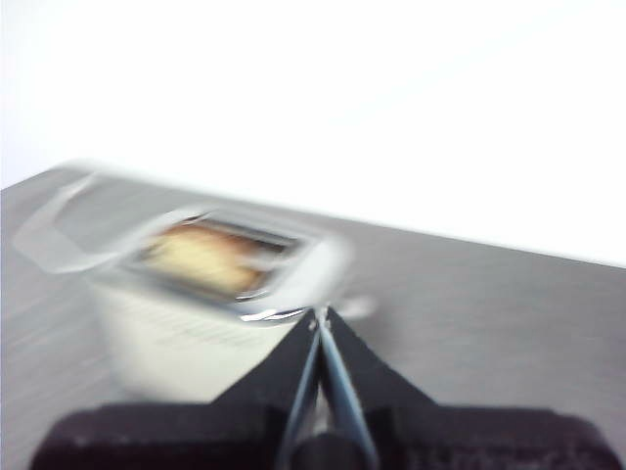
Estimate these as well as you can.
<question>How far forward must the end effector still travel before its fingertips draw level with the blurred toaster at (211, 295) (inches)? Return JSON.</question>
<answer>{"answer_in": 10.2}</answer>
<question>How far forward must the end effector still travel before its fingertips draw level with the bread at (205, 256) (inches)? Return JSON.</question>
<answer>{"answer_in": 12.6}</answer>
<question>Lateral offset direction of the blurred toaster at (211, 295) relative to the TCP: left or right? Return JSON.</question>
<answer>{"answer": "left"}</answer>
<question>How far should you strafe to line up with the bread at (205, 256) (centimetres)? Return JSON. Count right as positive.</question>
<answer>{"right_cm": -12.1}</answer>
